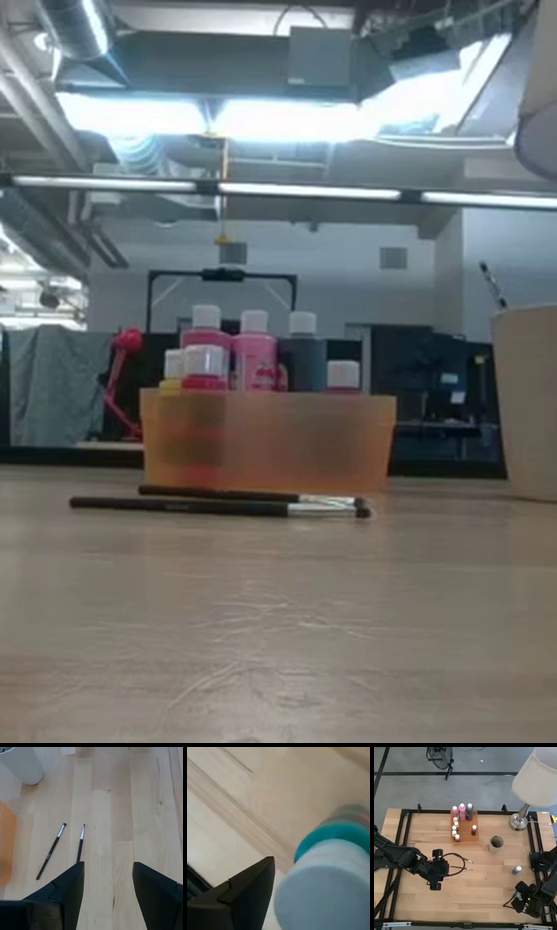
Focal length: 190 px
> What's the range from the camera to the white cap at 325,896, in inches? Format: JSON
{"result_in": 2.1}
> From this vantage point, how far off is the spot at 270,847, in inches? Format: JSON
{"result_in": 6.4}
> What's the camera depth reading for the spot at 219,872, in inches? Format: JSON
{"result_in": 7.7}
